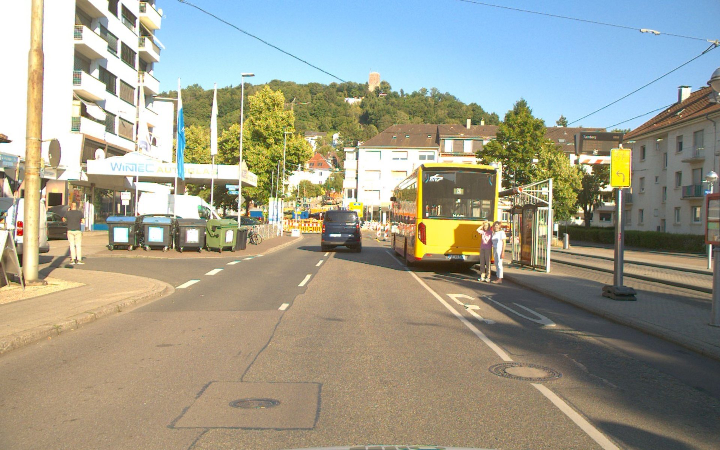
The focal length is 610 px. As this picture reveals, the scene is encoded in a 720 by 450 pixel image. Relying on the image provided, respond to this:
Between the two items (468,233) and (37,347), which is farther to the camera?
(468,233)

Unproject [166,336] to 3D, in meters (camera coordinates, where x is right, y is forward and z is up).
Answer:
(-2.70, 8.21, -1.48)

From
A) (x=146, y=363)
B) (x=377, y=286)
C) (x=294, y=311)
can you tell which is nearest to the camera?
(x=146, y=363)

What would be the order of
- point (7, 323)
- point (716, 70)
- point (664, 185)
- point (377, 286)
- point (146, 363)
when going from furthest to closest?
point (664, 185) > point (377, 286) > point (716, 70) > point (7, 323) > point (146, 363)

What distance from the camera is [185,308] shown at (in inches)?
432

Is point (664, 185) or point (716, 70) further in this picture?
point (664, 185)

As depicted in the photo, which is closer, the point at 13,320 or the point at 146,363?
the point at 146,363

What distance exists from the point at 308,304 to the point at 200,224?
665 inches

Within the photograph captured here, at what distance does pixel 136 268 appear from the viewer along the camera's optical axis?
61.4 ft

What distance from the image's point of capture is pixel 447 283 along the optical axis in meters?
15.7

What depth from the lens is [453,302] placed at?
39.8 feet

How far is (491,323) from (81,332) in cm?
618

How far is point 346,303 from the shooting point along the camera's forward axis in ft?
38.0

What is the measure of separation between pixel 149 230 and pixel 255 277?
12036 millimetres

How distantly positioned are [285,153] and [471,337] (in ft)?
179

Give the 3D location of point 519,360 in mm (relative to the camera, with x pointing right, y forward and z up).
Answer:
(1753, 6926, -1511)

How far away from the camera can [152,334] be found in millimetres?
8348

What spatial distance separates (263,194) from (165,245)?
117 feet

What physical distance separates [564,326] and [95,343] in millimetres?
6855

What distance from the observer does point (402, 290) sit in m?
13.8

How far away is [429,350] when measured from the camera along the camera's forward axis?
7.37 metres

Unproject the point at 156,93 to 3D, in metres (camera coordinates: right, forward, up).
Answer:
(-17.53, 50.81, 10.26)

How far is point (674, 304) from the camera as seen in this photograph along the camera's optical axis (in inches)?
448
